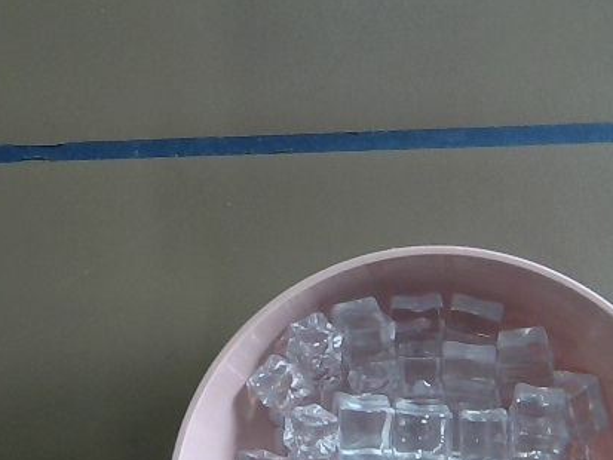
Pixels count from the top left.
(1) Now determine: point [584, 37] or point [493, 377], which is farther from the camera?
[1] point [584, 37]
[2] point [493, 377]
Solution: 1
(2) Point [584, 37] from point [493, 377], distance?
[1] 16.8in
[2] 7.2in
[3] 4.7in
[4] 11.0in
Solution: 2
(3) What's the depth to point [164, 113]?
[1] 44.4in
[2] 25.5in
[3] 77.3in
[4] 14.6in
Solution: 4
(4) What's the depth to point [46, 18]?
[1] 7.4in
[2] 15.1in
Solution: 2
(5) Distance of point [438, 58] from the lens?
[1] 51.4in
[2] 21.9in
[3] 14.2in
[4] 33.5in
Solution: 3
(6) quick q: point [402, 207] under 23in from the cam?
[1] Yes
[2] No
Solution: 1
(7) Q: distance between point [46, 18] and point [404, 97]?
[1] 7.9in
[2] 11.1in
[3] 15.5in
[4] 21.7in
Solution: 1
